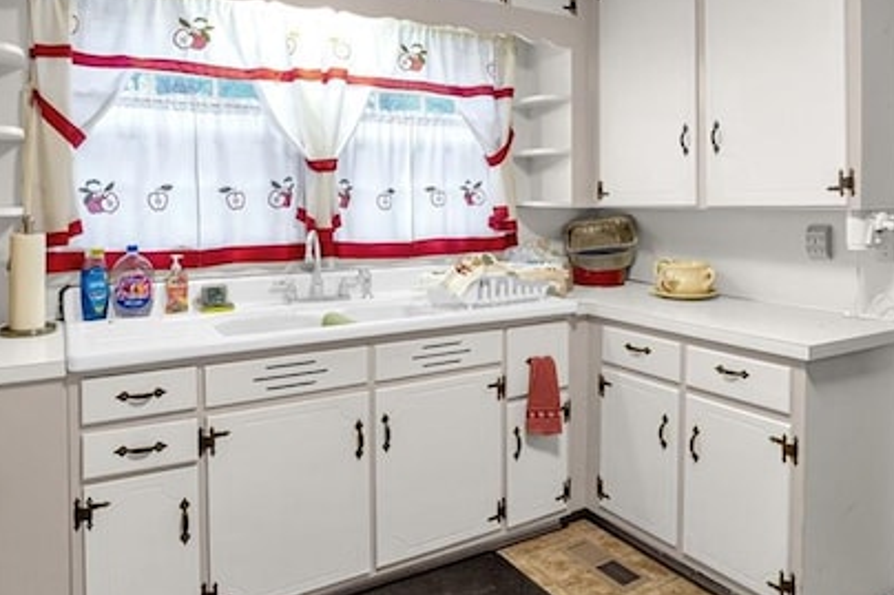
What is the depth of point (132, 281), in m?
2.332
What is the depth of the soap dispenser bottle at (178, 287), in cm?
243.2
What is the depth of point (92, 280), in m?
2.248
